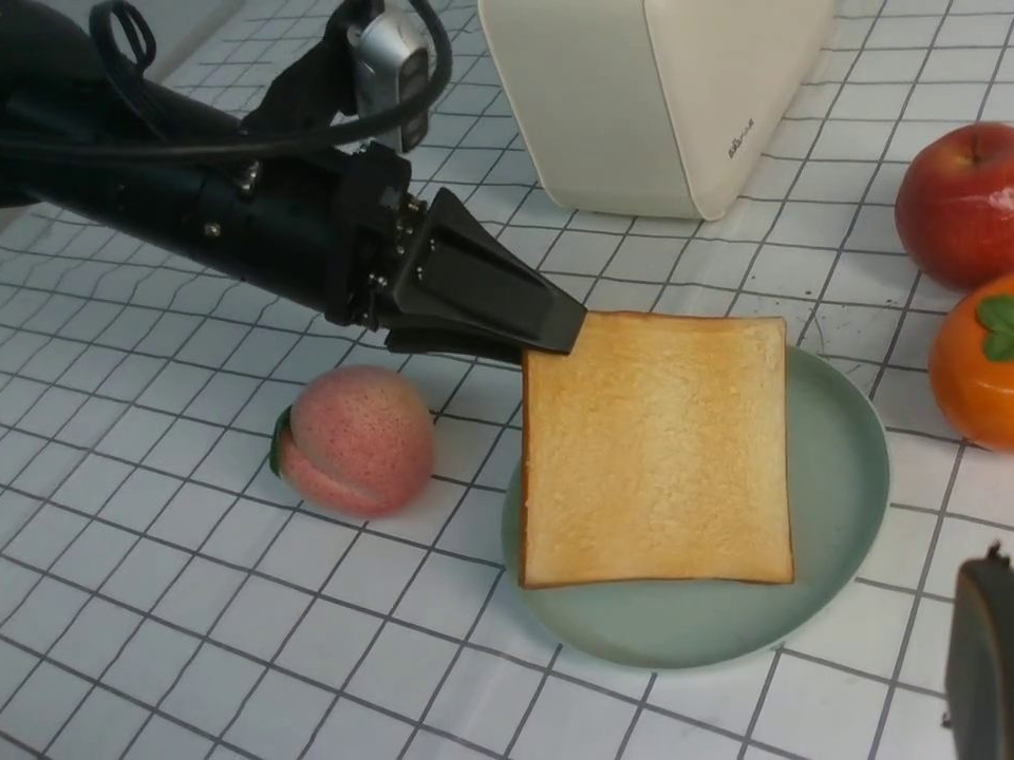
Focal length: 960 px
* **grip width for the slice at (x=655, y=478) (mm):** 115
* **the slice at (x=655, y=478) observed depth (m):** 0.42
